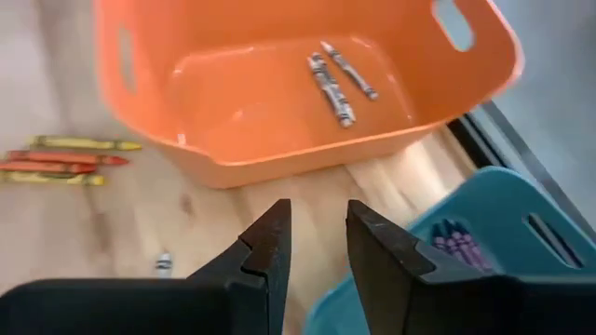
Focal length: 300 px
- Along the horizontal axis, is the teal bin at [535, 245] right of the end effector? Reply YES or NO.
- YES.
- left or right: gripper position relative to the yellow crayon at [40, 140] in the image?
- Right.
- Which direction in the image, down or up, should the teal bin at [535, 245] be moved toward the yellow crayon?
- Up.
